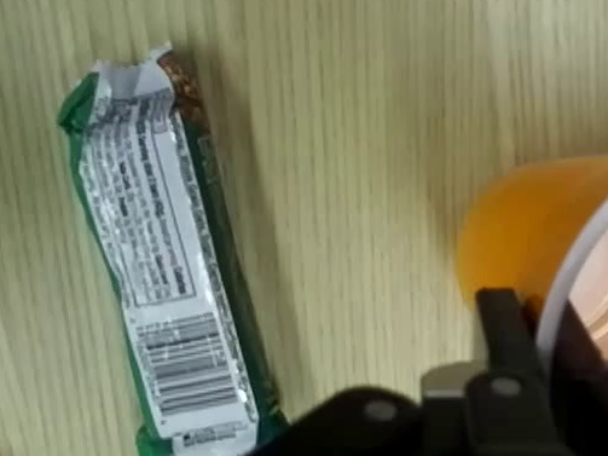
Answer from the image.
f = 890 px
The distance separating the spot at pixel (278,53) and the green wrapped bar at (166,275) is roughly 8 cm.
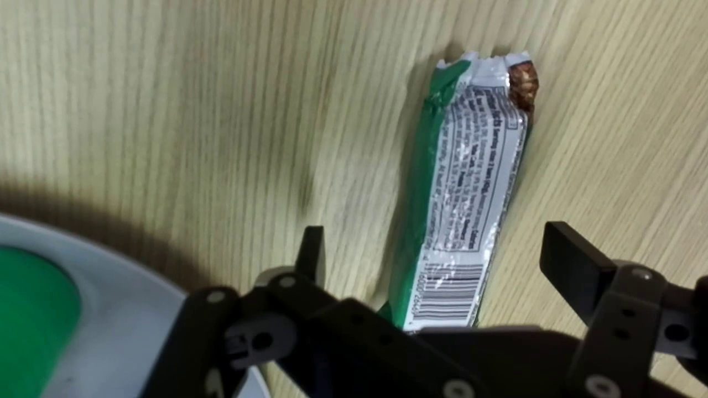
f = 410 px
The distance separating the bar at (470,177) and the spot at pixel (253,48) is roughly 10 cm.
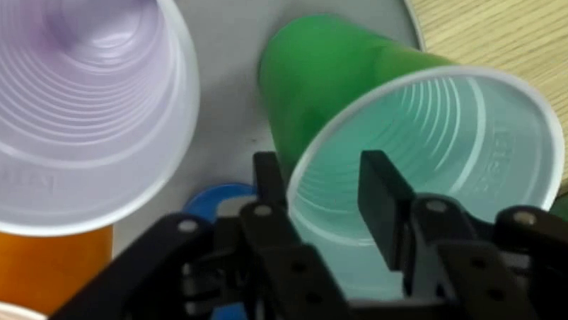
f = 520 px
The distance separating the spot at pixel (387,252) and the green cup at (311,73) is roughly 7 cm.
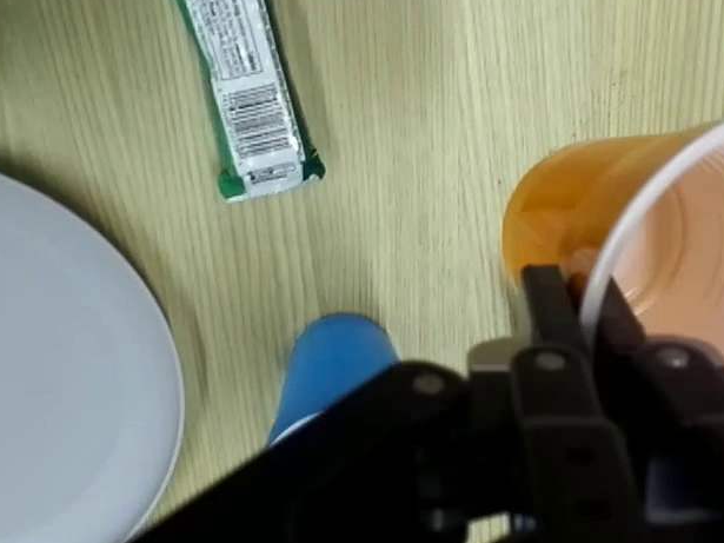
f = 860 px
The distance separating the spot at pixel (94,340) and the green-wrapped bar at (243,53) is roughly 17 cm.
